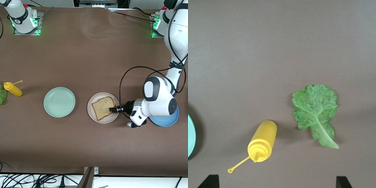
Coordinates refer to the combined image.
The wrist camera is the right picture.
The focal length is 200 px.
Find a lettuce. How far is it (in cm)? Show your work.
Position in the image: (315, 110)
Opposite edges: (314, 85), (315, 139)
Apparent size = sqrt((315 - 314)**2 + (139 - 85)**2) = 54 px
True size ~ 13.8 cm
Distance from the camera = focal length * true size / apparent size = 200 * 13.8 / 54 = 51.1 cm
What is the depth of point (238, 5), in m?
0.459
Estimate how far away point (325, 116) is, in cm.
50.5
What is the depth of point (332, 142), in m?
0.486
